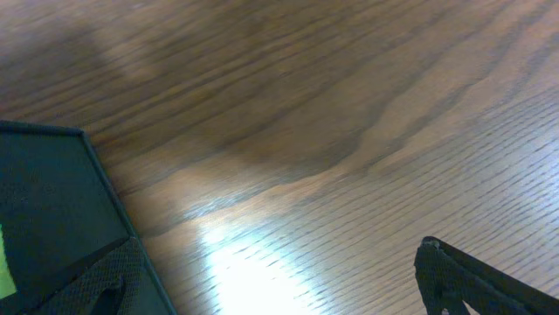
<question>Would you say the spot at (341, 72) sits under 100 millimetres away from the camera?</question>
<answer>Nope.</answer>
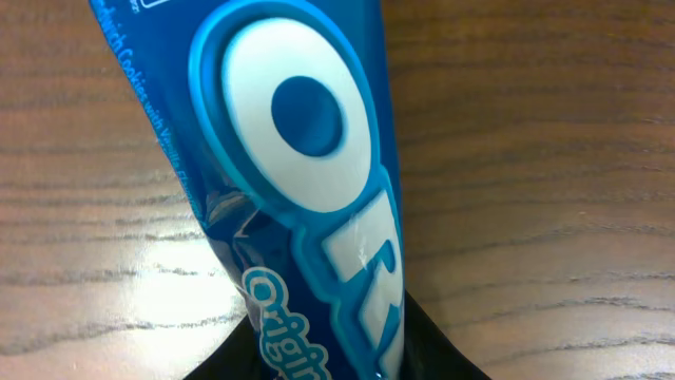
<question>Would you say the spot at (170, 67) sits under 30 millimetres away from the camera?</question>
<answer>Nope.</answer>
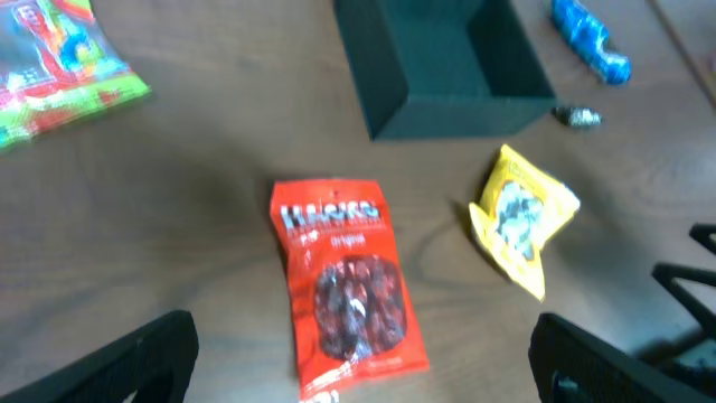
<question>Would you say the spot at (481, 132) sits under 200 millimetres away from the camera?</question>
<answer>Nope.</answer>
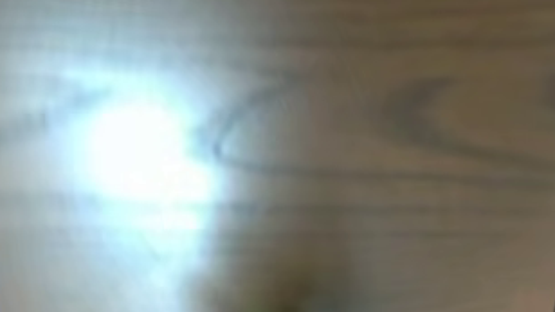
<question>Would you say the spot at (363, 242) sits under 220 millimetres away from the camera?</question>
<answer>Nope.</answer>
